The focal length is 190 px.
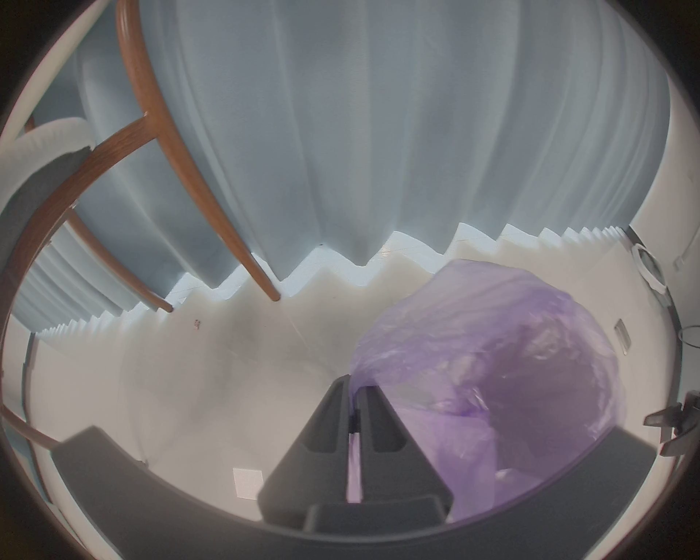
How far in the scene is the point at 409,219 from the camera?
429 millimetres

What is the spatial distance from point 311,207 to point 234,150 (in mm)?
189

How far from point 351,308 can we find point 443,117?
404 millimetres

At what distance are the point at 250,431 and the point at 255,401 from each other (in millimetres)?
60

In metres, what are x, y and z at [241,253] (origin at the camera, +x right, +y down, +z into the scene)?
(-0.182, -0.046, 0.290)

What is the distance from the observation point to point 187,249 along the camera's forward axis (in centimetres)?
32.2

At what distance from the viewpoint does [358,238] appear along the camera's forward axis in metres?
0.355

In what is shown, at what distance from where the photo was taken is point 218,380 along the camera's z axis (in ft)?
1.059

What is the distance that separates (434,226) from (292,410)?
1.566 feet

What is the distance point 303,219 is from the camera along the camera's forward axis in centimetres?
37.5

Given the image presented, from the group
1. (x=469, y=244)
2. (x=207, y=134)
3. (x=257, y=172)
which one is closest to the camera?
(x=207, y=134)

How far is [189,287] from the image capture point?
46.7 cm

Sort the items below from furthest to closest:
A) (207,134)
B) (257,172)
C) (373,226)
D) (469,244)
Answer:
(469,244) > (373,226) > (257,172) > (207,134)

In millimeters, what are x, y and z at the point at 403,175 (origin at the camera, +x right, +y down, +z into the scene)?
(103, -204, 331)

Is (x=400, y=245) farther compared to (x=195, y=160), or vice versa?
(x=400, y=245)

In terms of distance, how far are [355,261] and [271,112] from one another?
314mm

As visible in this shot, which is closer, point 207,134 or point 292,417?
point 207,134

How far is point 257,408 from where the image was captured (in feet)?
0.963

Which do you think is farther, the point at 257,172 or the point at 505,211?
the point at 505,211

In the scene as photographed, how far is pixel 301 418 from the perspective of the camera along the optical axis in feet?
0.933

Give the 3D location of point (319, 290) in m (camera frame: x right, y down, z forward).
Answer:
(-0.072, 0.024, 0.437)

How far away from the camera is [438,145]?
0.274 meters

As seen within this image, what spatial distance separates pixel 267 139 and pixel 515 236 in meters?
0.745
